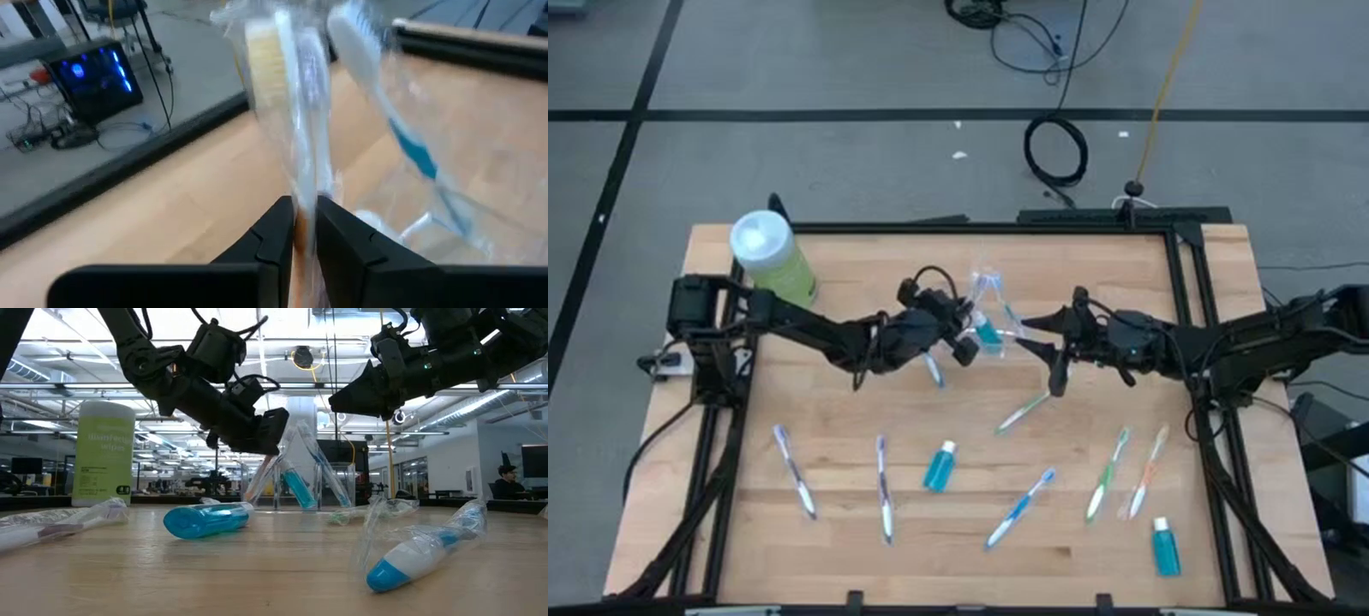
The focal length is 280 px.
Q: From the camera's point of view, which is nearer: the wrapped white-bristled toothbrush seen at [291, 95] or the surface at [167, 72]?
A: The wrapped white-bristled toothbrush seen at [291, 95] and the surface at [167, 72] differ in depth, and the closer of them is the wrapped white-bristled toothbrush seen at [291, 95].
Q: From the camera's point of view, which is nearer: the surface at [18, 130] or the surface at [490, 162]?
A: The surface at [18, 130] and the surface at [490, 162] differ in depth, and the closer of them is the surface at [490, 162].
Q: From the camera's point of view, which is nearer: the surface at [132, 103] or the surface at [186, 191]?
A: The surface at [132, 103] and the surface at [186, 191] differ in depth, and the closer of them is the surface at [186, 191].
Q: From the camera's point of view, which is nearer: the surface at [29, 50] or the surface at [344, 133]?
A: The surface at [29, 50] and the surface at [344, 133] differ in depth, and the closer of them is the surface at [344, 133].
